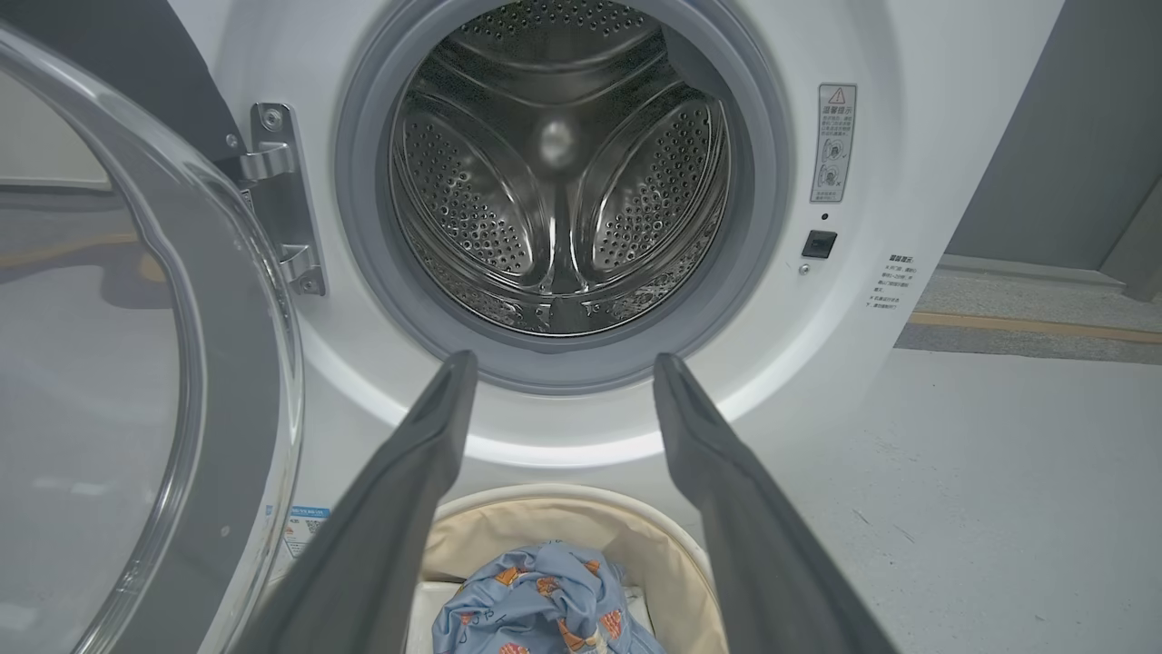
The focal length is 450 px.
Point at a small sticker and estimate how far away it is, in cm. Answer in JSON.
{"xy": [837, 94], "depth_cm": 28.9}
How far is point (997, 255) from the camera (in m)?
1.447
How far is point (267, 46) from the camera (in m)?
0.253
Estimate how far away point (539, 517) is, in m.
0.461
